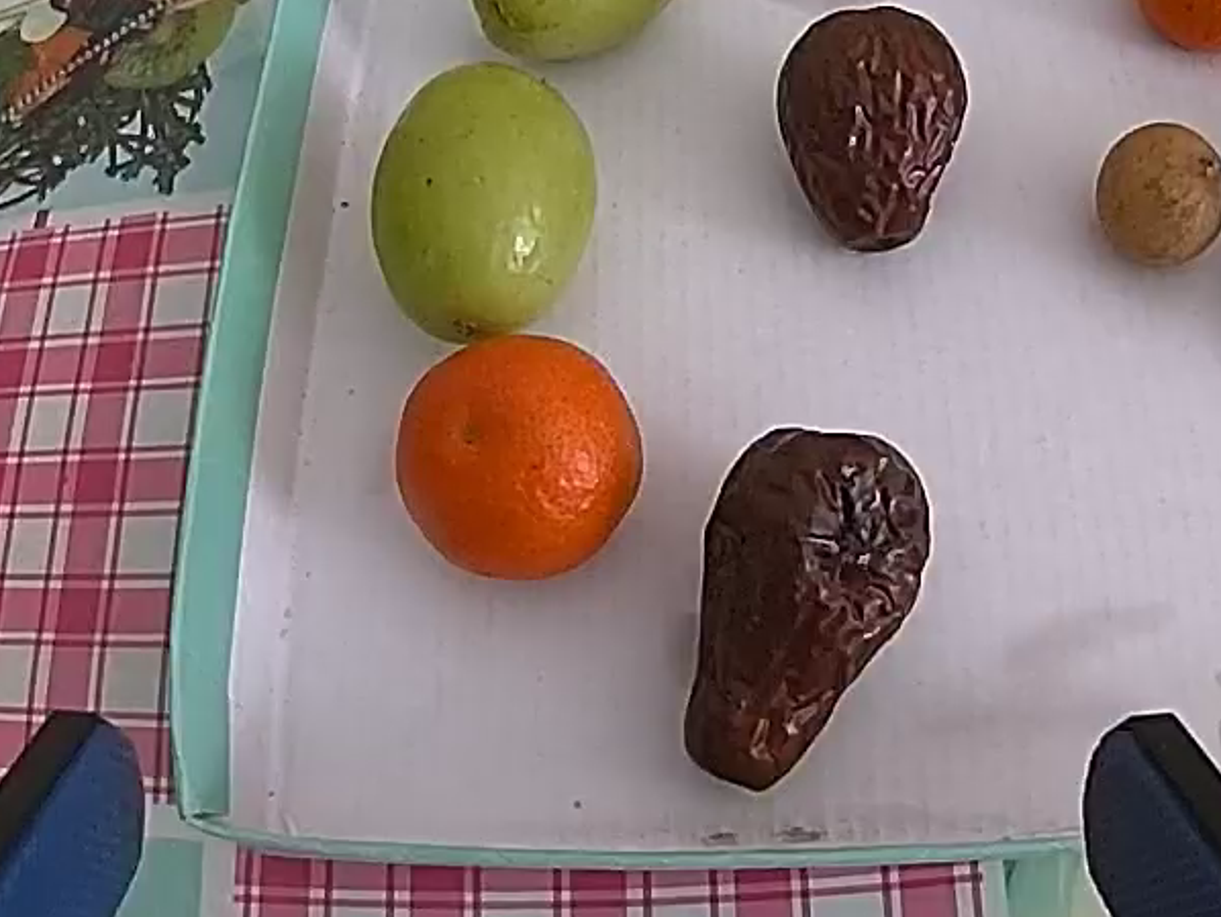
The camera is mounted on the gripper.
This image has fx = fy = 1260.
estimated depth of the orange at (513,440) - 18.2 cm.
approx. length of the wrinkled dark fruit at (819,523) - 4.8 cm.
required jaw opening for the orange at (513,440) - 3.7 cm.
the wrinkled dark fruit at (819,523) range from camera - 17.2 cm.
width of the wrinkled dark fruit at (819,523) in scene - 2.9 cm.
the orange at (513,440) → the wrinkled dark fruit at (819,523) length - 4.6 cm.
